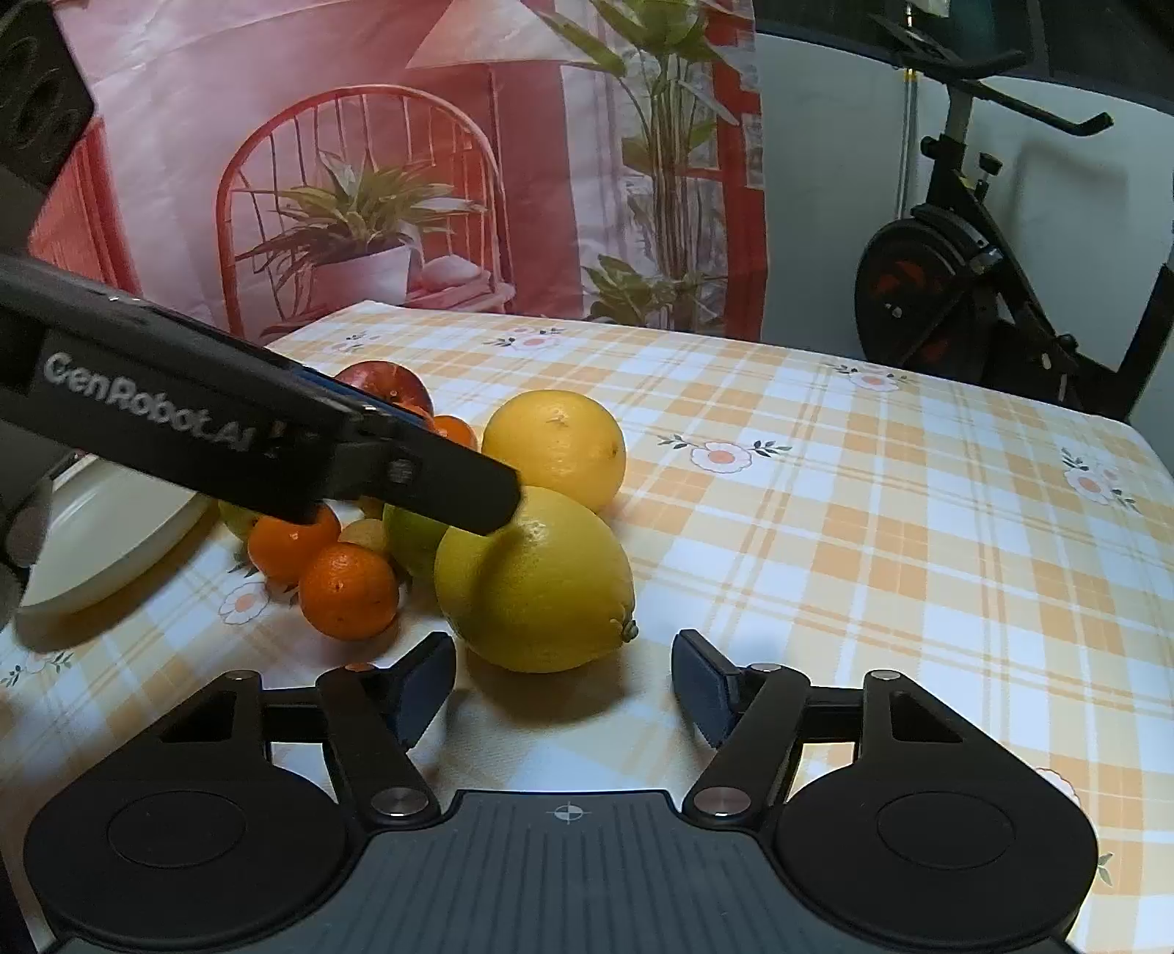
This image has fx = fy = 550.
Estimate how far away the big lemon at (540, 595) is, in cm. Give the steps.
True size ~ 4.0 cm
Edges: (504, 527), (578, 666)
Size in the image = sqrt((578 - 504)**2 + (666 - 527)**2) = 157 px
Depth = focal length * true size / size in the image = 550 * 4.0 / 157 = 14.0 cm
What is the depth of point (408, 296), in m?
0.72
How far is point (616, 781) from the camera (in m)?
0.14
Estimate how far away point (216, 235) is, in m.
0.55
